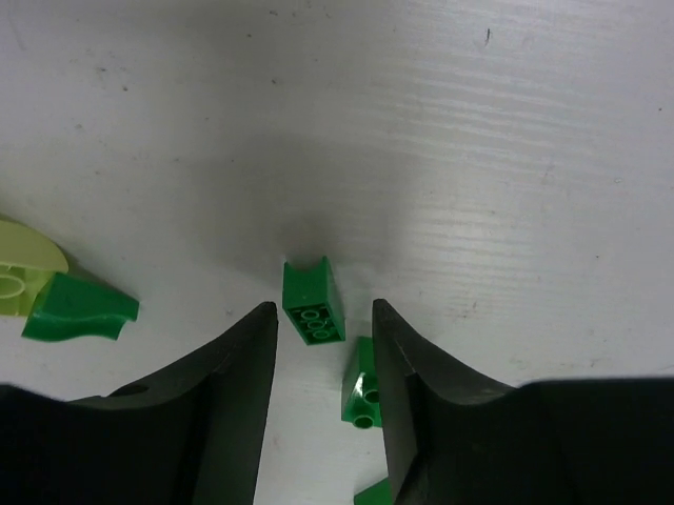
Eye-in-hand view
Prompt: What's the range from the camera to the spot at pixel (x=7, y=242)? (Unit: inches)
Response: 5.5

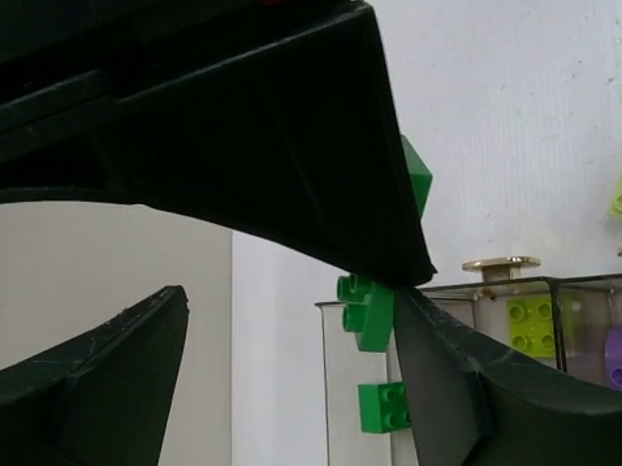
Prompt: What's the range from the camera to the spot at pixel (x=531, y=168)? (Unit: inches)
Response: 11.8

